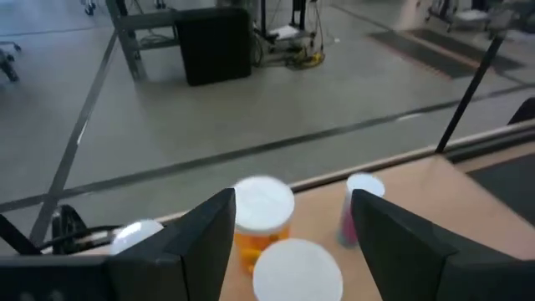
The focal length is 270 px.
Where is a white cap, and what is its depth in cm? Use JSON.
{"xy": [296, 272], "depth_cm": 13.8}
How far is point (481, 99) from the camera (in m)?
2.119
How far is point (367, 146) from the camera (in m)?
1.715
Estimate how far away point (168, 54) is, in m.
2.979
